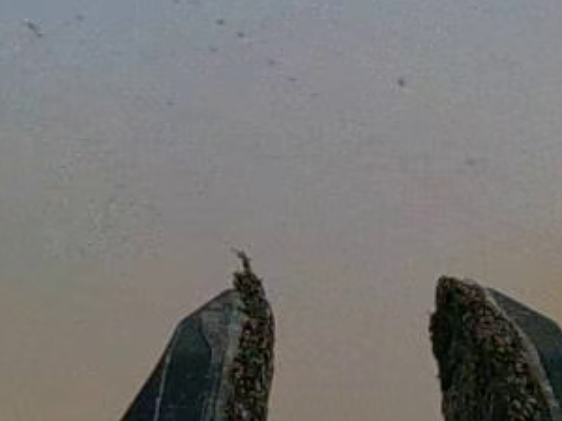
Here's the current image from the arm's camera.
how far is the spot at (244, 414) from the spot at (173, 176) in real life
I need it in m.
approximately 0.224 m
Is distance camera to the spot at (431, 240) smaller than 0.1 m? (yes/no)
no
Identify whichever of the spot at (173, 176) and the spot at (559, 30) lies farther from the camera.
the spot at (173, 176)
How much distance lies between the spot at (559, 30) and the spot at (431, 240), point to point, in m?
approximately 0.099 m
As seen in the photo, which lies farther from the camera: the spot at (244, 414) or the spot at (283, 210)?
the spot at (283, 210)
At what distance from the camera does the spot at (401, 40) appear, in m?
approximately 0.233 m
